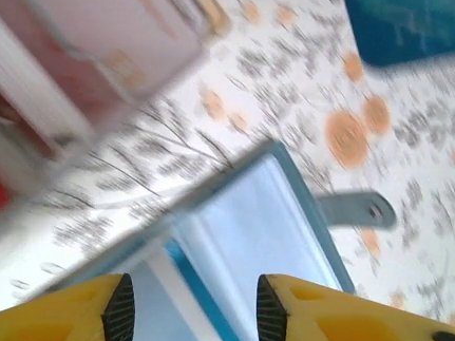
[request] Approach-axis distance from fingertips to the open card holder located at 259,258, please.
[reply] approximately 9.9cm
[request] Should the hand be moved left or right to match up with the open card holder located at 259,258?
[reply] right
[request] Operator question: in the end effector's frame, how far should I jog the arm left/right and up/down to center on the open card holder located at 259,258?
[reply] 3.5cm to the right and 7.7cm down
